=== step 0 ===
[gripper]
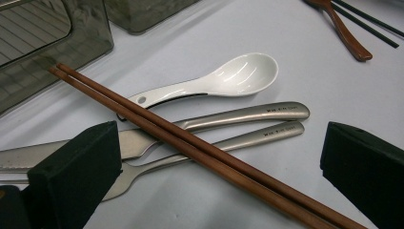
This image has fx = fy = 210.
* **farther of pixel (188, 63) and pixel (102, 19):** Pixel (188, 63)
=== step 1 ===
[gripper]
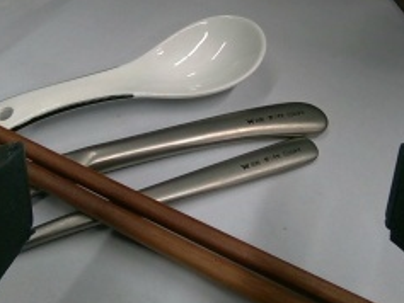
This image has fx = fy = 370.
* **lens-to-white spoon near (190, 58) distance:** 0.167m
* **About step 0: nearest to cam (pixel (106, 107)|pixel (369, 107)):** Pixel (106, 107)
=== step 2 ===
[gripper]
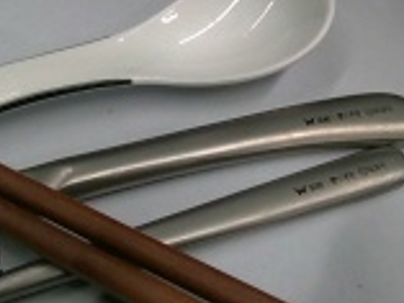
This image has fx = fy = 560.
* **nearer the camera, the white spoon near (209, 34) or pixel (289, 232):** Pixel (289, 232)
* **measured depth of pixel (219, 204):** 0.141m
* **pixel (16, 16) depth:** 0.175m
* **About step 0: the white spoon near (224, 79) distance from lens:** 0.175m
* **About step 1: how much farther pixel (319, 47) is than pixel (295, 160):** 0.054m
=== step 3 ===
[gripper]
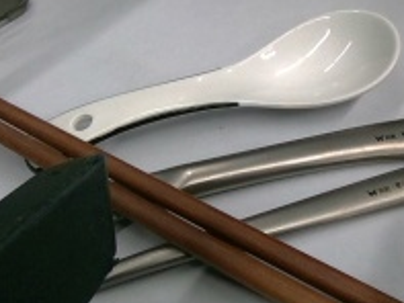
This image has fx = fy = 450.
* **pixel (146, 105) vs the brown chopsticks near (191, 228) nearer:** The brown chopsticks near (191, 228)
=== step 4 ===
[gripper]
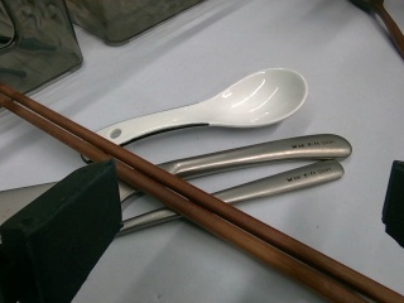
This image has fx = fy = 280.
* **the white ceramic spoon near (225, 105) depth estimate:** 0.165m
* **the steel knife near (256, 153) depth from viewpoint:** 0.150m
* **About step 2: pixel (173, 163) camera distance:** 0.146m
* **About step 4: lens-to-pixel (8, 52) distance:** 0.153m
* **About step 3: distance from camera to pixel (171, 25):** 0.193m
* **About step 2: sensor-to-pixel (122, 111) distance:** 0.158m
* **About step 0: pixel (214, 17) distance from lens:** 0.252m
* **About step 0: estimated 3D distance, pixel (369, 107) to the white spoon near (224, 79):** 0.141m
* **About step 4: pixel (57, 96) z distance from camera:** 0.177m
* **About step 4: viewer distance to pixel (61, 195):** 0.066m
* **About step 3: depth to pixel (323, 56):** 0.165m
